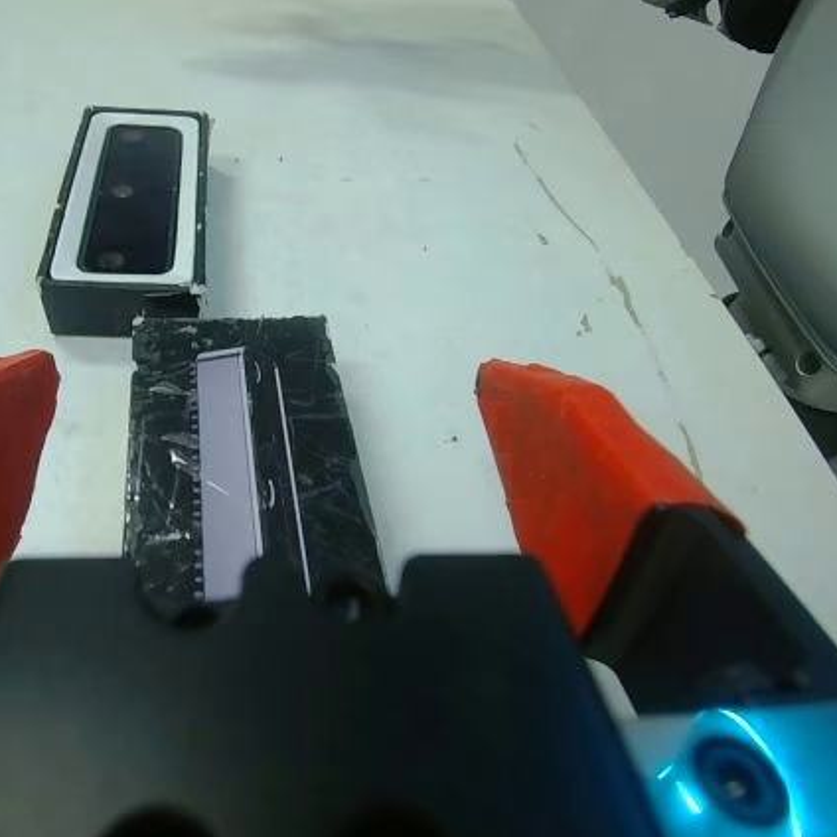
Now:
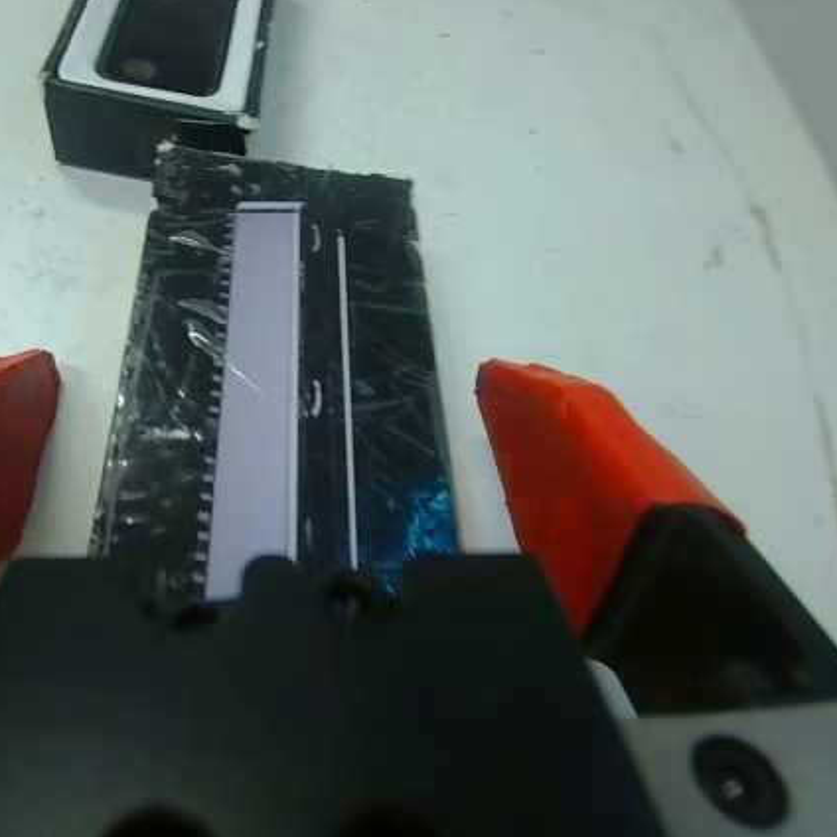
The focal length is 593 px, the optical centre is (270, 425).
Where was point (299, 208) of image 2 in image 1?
[242, 351]
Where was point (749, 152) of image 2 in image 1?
[605, 233]
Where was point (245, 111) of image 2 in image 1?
[195, 281]
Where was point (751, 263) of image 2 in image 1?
[614, 325]
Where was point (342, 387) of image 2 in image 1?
[289, 482]
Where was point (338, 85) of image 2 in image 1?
[266, 236]
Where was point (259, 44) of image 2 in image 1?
[199, 226]
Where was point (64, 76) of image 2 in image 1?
[54, 276]
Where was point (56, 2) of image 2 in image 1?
[36, 205]
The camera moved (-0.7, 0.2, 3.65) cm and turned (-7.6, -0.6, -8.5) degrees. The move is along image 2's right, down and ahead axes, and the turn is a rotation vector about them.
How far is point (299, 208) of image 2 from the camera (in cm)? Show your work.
Match in image 1: (242, 351)
Lens distortion: small
Without the rotation = (242, 351) rotated by (7.6, 0.6, 8.5) degrees = (265, 267)
Parallax in y = 267 - 208 = 59 px
Pixels from centre = 267 - 425 = -158 px
Depth = (focal length * move down - pixels from centre * move ahead) / parallax = (593 * 0.2 - (-158) * 3.65) / 59 = (118.6 - (-576.7)) / 59 = 695.3 / 59 = 11.8 cm
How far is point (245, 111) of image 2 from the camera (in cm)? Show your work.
Match in image 1: (195, 281)
Lens distortion: small
Without the rotation = (195, 281) rotated by (7.6, 0.6, 8.5) degrees = (227, 185)
Parallax in y = 185 - 111 = 74 px
Pixels from centre = 185 - 425 = -240 px
Depth = (focal length * move down - pixels from centre * move ahead) / parallax = (593 * 0.2 - (-240) * 3.65) / 74 = (118.6 - (-876)) / 74 = 994.6 / 74 = 13.4 cm
